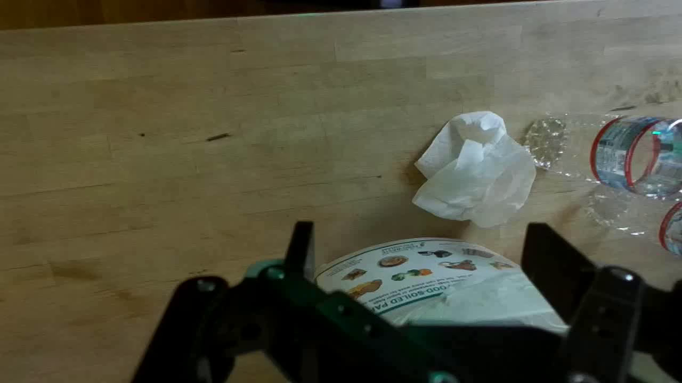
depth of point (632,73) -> Roughly 42.5cm from the viewpoint.
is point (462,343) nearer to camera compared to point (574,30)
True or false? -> True.
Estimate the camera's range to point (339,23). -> Its depth is about 36.2cm.
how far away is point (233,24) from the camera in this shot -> 34.7cm from the camera.
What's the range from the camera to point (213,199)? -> I'd say 38.1cm.
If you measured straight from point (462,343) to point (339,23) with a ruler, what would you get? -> ~33.5cm
